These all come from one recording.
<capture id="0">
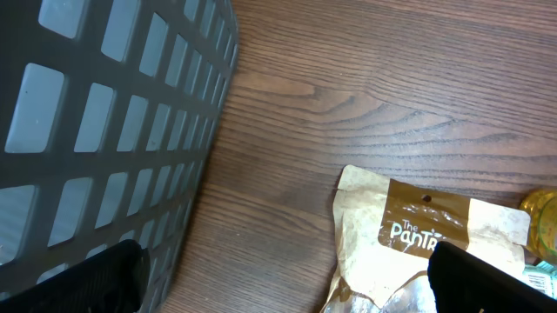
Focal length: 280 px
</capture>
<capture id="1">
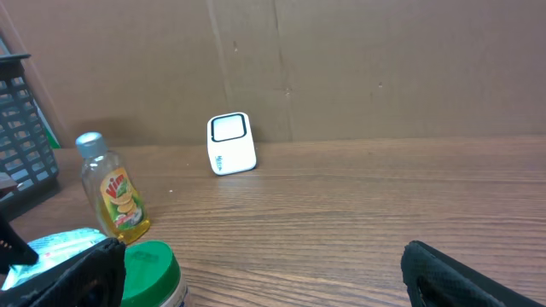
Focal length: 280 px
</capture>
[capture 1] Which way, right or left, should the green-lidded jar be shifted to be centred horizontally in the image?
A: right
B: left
A: right

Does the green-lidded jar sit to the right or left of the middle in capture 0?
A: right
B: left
A: right

